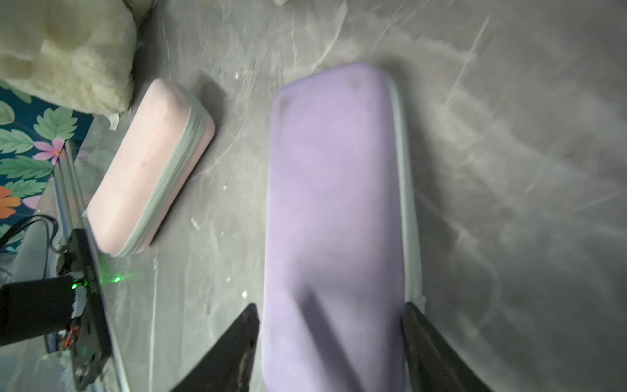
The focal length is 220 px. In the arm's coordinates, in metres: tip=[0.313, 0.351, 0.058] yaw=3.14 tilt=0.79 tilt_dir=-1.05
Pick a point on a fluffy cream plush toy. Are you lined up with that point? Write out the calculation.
Fluffy cream plush toy: at (66, 41)
Going straight down, the gripper lands at: (328, 313)
Error right in the image ≈ -0.328 m
Error up in the image ≈ 0.243 m
Image right, in the arm's axes = (cos(yaw), sin(yaw)) = (cos(3.14), sin(3.14)) = (-1.000, 0.002)
Image up, in the arm's axes = (-sin(yaw), cos(yaw)) = (-0.002, -1.000)
Move = error right × image right + error up × image up = -0.328 × (-1.000, 0.002) + 0.243 × (-0.002, -1.000) = (0.328, -0.244) m
Goal = tip + move = (0.313, 0.351) + (0.328, -0.244) = (0.641, 0.107) m
Distance to move = √(0.328² + (-0.244)²) = 0.409 m
Lined up (within 0.02 m)? 0.409 ≥ 0.02, so no
